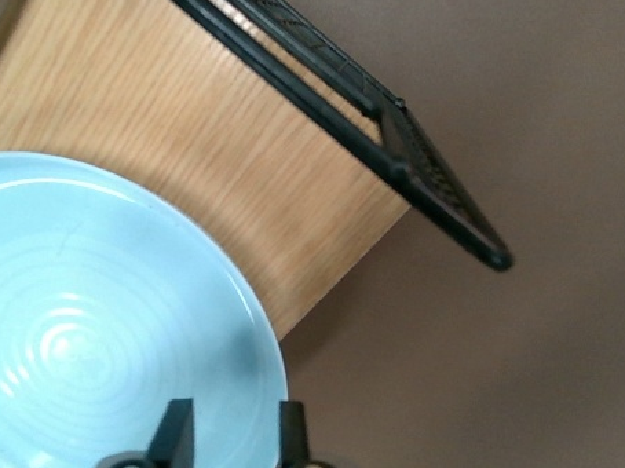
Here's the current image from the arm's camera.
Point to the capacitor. I'd need a view that shows the capacitor, and this one doesn't.
